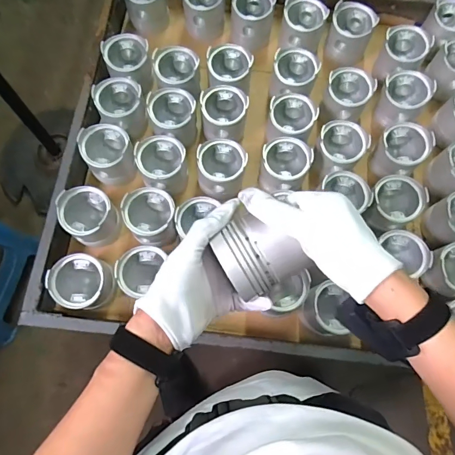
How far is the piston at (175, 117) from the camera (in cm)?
72.5
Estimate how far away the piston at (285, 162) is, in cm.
70.9
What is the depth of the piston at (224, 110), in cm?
73.9
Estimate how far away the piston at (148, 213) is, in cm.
67.1
